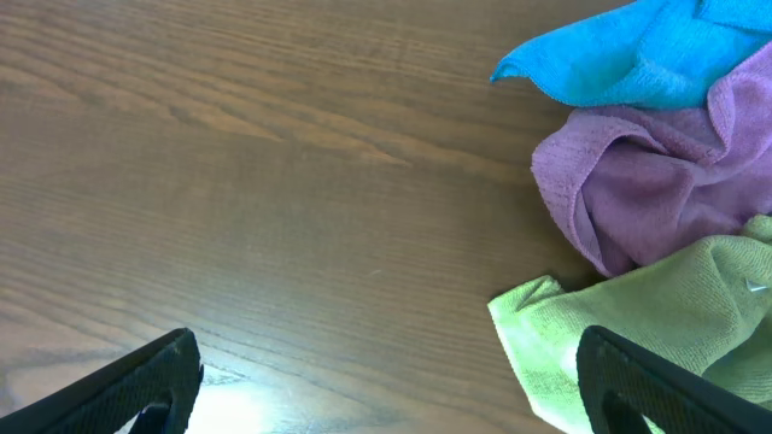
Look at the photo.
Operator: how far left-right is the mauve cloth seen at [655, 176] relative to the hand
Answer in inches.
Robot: 6.9 right
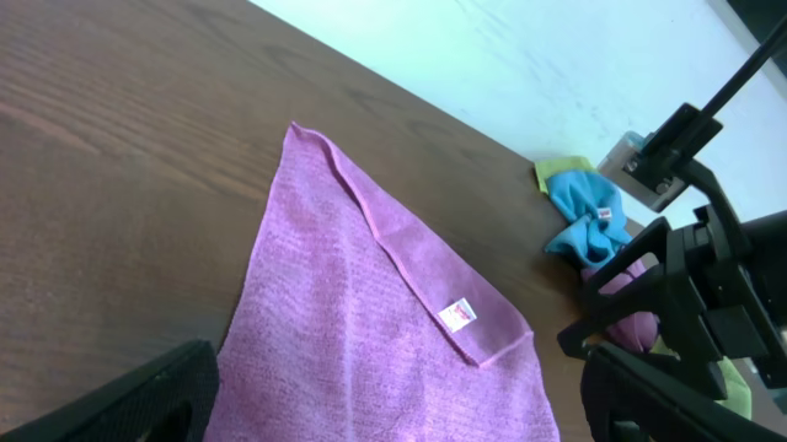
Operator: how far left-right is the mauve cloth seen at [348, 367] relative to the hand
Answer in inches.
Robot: 1.3 left
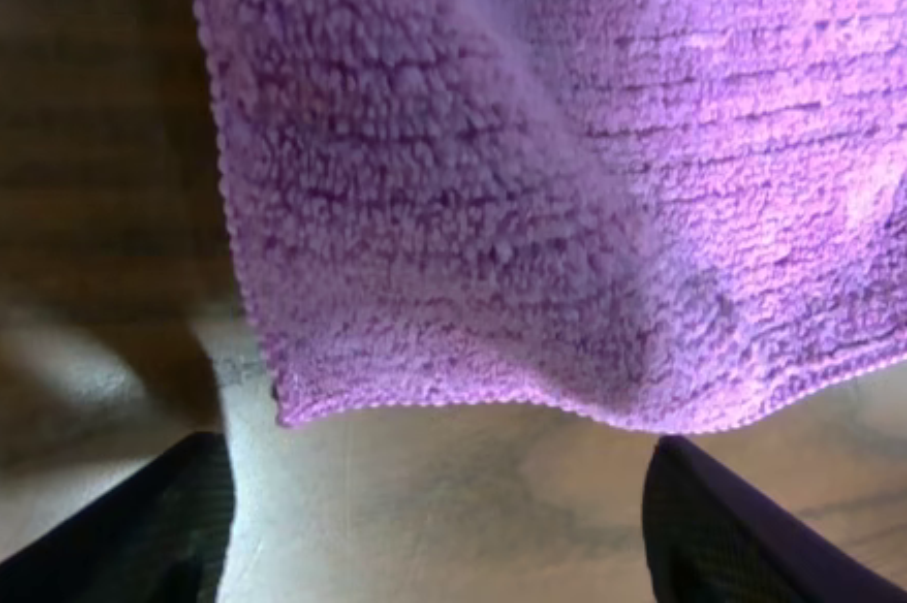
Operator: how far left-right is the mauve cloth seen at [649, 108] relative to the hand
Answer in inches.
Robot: 1.4 right
